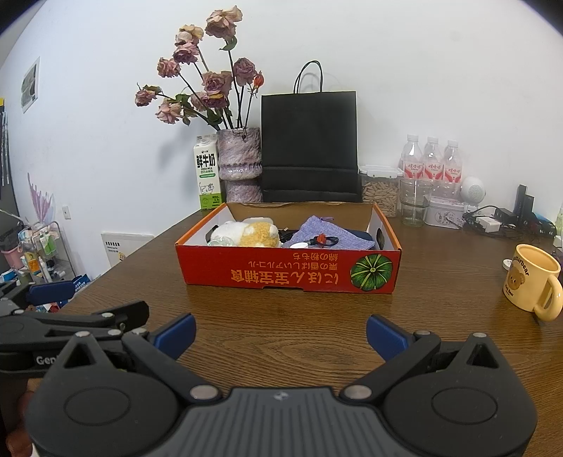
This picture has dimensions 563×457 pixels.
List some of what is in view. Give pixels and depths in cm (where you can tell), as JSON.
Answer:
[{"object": "purple knitted cloth", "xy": [316, 229], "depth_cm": 47.2}, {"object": "yellow bear mug", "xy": [532, 279]}, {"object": "red cardboard box", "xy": [289, 269], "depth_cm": 36.3}]

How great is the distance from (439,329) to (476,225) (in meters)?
0.47

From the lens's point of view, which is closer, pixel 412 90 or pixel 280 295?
pixel 280 295

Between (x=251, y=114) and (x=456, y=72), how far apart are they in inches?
25.87

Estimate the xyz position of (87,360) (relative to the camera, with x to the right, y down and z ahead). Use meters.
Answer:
(-0.067, 0.037, 0.066)

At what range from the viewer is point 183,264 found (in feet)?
1.28

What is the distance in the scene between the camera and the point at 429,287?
0.37m

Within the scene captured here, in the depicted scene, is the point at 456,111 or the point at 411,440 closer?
the point at 411,440

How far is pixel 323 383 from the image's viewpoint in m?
0.24

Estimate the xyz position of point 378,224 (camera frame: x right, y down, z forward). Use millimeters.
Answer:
(181, -55, 469)

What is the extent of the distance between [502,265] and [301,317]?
439 mm

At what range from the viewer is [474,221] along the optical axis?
581 mm

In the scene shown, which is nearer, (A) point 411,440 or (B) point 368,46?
(A) point 411,440

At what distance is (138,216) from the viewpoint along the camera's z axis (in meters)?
1.05

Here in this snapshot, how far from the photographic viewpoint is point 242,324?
1.058ft

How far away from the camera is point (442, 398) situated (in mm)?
46

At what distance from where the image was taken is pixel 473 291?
340mm

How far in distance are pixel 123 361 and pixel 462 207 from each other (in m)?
0.72
